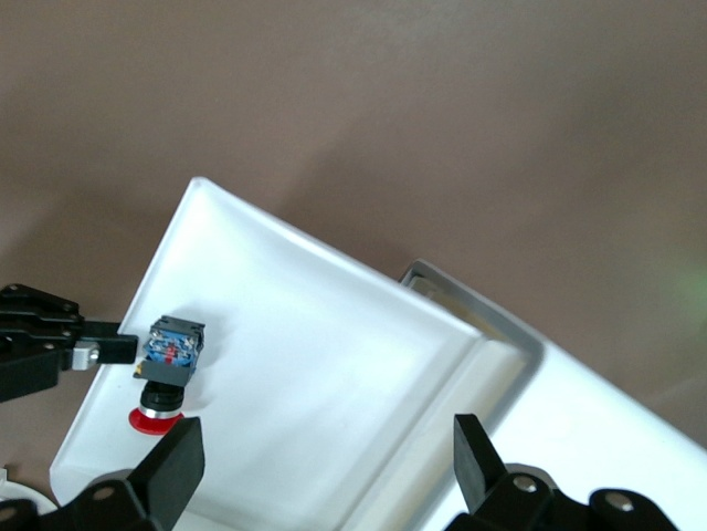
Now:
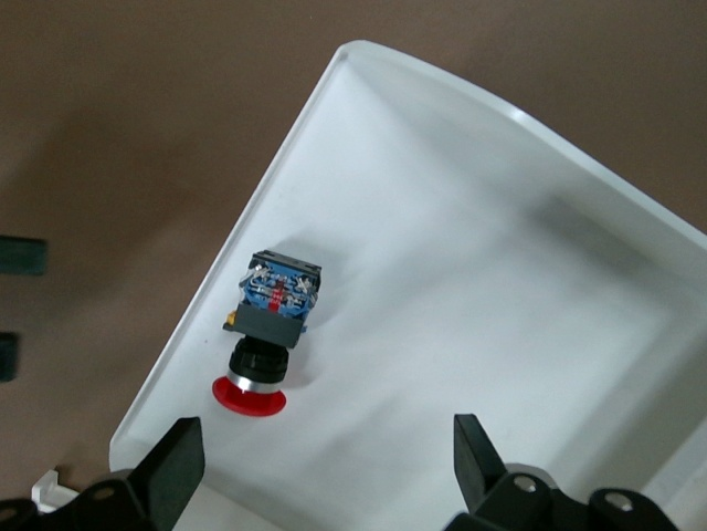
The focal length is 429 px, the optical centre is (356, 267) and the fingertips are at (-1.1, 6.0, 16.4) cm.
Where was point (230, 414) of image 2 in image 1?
[143, 435]
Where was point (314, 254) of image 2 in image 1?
[200, 317]
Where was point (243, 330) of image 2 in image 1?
[147, 377]
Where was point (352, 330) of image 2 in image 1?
[235, 365]
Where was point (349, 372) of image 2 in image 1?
[235, 395]
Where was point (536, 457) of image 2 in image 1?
[363, 437]
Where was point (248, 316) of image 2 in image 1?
[150, 368]
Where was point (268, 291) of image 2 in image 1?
[163, 350]
